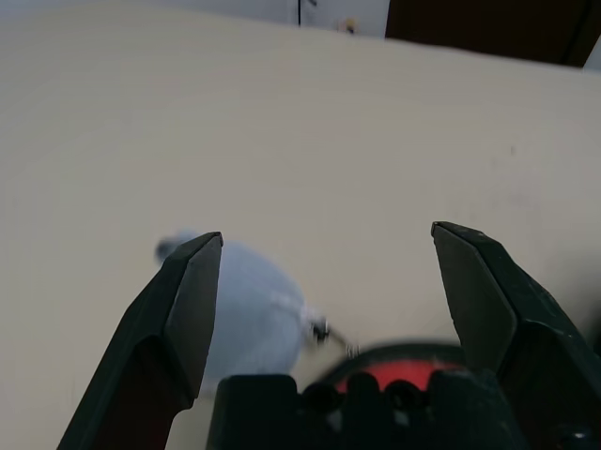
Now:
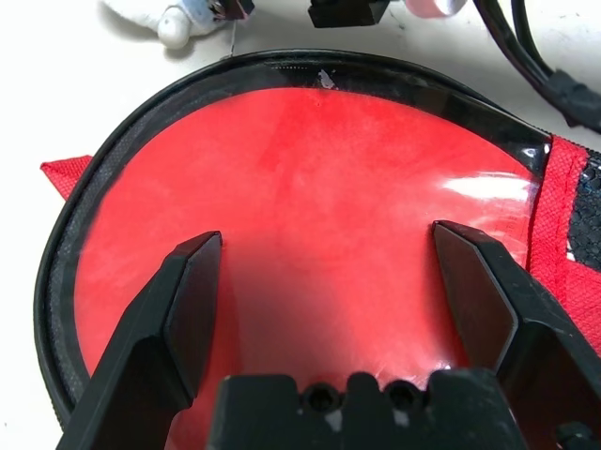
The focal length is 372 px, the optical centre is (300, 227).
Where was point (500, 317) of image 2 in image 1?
on the gripper
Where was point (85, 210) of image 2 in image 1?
out of view
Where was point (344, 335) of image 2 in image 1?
out of view
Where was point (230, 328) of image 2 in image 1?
out of view
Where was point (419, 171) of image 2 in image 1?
out of view
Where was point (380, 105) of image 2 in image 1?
hidden
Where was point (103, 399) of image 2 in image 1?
on the gripper
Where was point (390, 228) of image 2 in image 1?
out of view
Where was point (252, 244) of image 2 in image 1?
out of view
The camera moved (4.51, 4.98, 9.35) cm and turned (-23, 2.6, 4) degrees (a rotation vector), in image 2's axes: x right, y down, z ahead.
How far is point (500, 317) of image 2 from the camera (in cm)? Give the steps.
In image 1: it moves with the camera, so can't triangulate
Depth by eye ≈ 7.8 cm
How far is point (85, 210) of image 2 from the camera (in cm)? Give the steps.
In image 1: out of view, so can't triangulate
Depth by eye ≈ 11.2 cm
